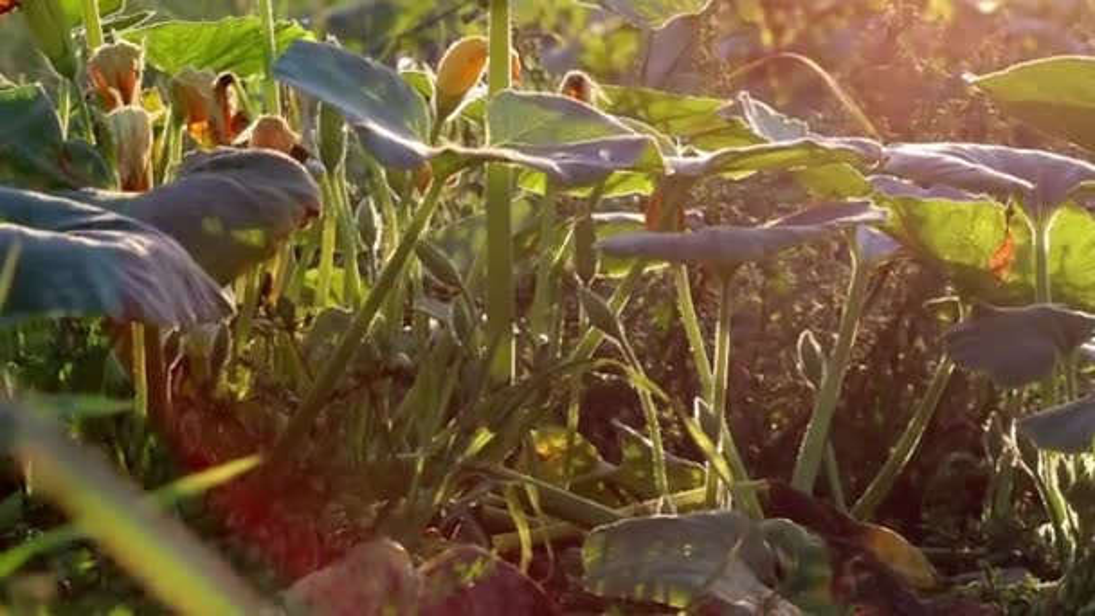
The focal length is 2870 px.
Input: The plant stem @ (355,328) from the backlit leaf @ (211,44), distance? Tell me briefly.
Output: The distance separating the plant stem @ (355,328) and the backlit leaf @ (211,44) is roughly 0.64 metres.
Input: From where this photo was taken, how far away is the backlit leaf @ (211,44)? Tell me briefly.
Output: The camera sees the backlit leaf @ (211,44) at a depth of 2.39 metres.
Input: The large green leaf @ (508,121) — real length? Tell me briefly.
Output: Taking its longest dimension, the large green leaf @ (508,121) measures about 0.25 metres.
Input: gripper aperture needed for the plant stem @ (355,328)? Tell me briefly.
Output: Side to side, the width of the plant stem @ (355,328) is about 0.01 metres.
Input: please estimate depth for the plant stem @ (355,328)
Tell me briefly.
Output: From the viewpoint of this photo, the plant stem @ (355,328) is 1.81 metres away.
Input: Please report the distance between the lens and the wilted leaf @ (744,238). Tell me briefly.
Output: Seen from the camera, the wilted leaf @ (744,238) lies at a depth of 1.79 metres.
